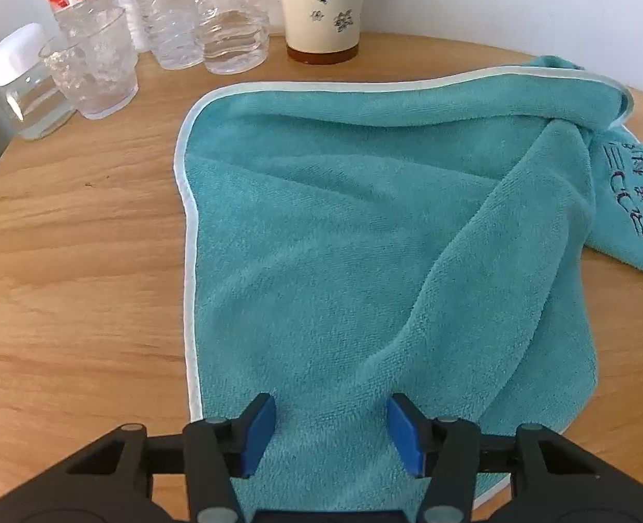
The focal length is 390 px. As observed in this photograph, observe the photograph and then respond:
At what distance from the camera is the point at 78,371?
173 mm

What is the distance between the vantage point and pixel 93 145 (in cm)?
27.5

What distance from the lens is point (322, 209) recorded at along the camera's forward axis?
214mm

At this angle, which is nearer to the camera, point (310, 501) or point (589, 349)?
point (310, 501)

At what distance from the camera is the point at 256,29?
0.959ft

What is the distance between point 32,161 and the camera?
274mm

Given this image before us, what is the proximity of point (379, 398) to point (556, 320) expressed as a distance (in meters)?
0.103

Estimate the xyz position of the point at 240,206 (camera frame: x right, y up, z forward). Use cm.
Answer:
(-4.6, 3.2, 21.8)

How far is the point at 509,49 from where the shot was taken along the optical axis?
0.344m

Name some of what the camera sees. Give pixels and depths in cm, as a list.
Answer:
- wooden table (53, 276): 20.6 cm
- rumpled teal towel (358, 245): 20.1 cm

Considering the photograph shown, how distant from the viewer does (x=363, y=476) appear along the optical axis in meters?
0.137

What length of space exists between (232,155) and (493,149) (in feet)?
0.560

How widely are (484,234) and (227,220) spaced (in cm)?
13.9

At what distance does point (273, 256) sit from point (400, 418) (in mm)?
112

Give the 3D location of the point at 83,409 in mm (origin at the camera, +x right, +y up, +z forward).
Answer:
(-126, -73, 162)

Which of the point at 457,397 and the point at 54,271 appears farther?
the point at 54,271

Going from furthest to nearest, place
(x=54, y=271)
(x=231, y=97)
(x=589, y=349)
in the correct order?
(x=231, y=97)
(x=54, y=271)
(x=589, y=349)

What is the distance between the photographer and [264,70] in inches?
12.29
